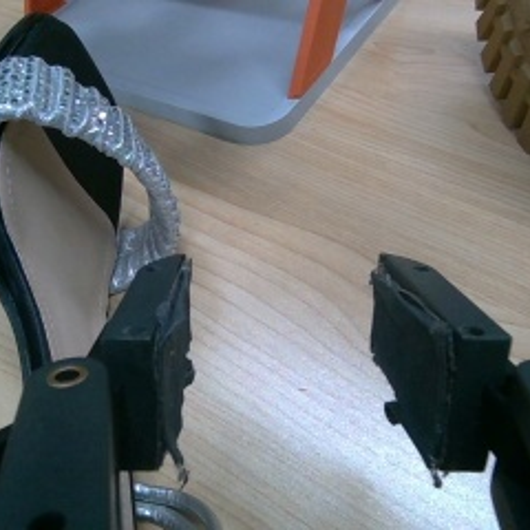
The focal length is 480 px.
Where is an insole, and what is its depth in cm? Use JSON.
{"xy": [58, 226], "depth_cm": 18.4}
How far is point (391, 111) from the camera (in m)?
0.258
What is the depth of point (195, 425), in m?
0.179
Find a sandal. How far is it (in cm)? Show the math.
Location: (45, 138)
Endpoints: (1, 42), (107, 306)
Apparent span = √((107 - 1)² + (306 - 42)²) = 284 px
Physical span ≈ 11.0 cm
Depth = focal length · physical span / apparent span = 480 · 11.0 / 284 = 18.6 cm
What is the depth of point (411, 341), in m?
0.086
